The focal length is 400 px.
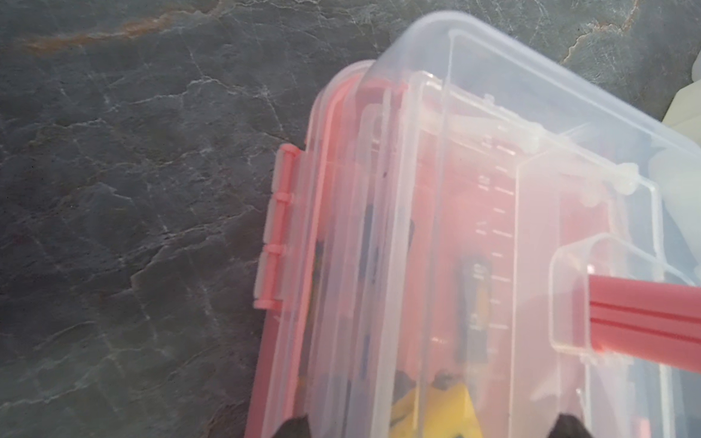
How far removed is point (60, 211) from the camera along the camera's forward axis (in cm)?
17.6

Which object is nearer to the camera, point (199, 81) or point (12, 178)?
point (12, 178)

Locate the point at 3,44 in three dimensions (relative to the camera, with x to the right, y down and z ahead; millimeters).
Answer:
(-130, -63, 179)

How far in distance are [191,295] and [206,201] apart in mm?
39

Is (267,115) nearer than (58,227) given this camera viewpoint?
No

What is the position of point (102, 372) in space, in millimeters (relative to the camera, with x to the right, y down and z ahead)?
(-90, 54, 171)

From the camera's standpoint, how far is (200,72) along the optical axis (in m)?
0.203

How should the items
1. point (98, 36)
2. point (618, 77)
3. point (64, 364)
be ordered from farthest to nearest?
point (618, 77) > point (98, 36) > point (64, 364)

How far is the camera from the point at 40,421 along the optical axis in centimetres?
16.3

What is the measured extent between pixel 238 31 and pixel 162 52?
37 mm

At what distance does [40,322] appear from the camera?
0.168 m

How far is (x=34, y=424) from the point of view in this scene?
0.532 ft

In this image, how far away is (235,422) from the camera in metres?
0.182

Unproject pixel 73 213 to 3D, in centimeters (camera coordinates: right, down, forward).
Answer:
(-10.4, -0.2, 17.7)

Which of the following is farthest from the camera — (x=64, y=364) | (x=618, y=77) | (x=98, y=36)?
(x=618, y=77)

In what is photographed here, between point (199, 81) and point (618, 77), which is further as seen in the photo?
point (618, 77)

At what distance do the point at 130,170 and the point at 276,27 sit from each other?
98 millimetres

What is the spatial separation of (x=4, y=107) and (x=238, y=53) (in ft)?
0.295

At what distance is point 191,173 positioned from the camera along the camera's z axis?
0.194 meters

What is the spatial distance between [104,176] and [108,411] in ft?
0.279

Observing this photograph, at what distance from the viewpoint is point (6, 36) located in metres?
0.180

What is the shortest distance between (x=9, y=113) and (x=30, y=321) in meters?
0.073

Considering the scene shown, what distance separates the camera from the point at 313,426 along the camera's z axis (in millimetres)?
121
